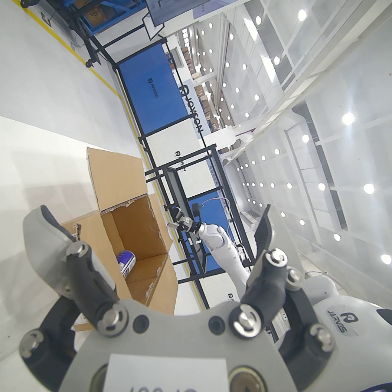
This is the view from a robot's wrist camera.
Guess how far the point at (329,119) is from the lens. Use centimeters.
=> approximately 433.6cm
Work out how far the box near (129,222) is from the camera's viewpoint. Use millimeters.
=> approximately 623mm
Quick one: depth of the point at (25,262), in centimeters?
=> approximately 28.5cm
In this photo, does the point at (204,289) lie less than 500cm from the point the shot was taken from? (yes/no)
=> yes
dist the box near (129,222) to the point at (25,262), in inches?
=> approximately 13.7in
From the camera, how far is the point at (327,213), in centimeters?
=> approximately 503.1cm
